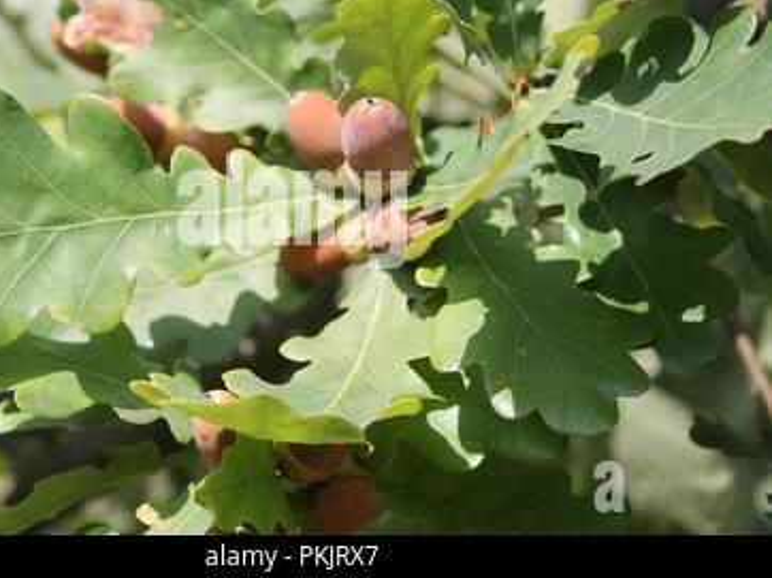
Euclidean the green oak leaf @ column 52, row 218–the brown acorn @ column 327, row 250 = 0.07 meters.
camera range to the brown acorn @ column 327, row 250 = 0.51 meters.
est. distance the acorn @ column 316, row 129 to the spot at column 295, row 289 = 0.05 meters.
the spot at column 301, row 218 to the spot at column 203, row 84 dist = 0.05 meters.
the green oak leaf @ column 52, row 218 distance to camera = 0.49 meters.
